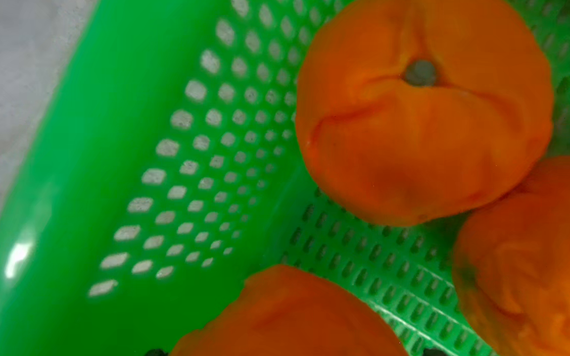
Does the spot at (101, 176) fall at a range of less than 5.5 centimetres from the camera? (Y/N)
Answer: N.
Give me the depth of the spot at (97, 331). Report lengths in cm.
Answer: ~9.4 centimetres.
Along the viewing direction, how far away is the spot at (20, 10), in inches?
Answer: ~7.1 inches.
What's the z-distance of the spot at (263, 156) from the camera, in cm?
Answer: ~12.6 centimetres.
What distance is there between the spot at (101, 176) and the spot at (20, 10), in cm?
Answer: ~16.5 centimetres.
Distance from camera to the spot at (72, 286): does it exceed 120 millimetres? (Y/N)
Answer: N.
